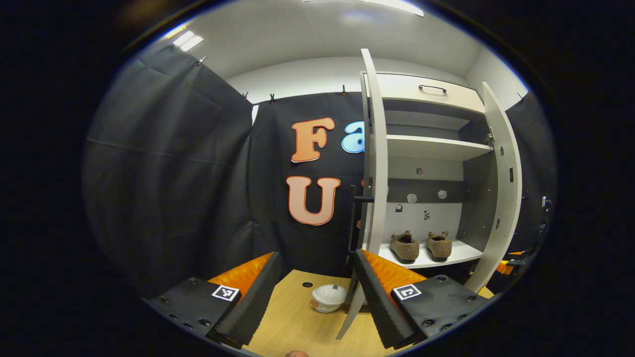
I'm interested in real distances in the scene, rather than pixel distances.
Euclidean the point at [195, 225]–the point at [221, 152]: 0.428 metres
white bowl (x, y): [328, 298]
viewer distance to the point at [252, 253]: 0.761 metres
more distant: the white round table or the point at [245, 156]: No white round table visible
